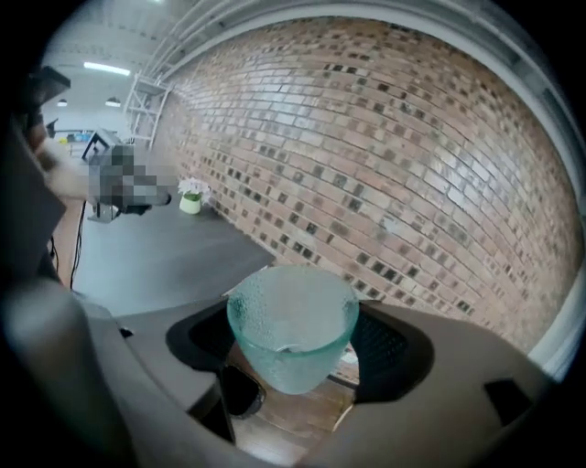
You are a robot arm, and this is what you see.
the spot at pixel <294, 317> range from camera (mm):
101
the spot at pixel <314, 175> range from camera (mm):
572
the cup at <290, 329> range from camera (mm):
102
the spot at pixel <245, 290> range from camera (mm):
85
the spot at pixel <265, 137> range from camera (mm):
633
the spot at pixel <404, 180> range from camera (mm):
430
